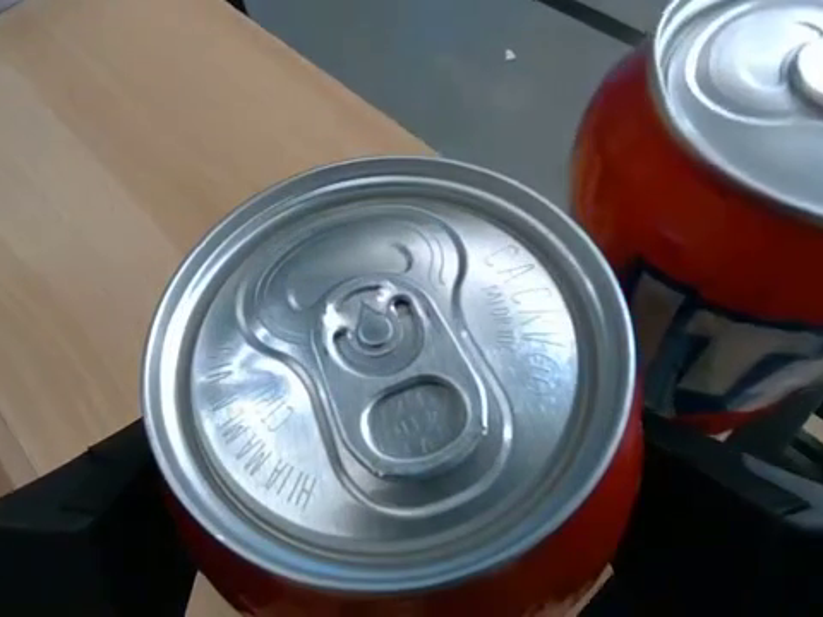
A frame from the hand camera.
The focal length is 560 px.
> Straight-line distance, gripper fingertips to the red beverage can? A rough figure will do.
4 centimeters.
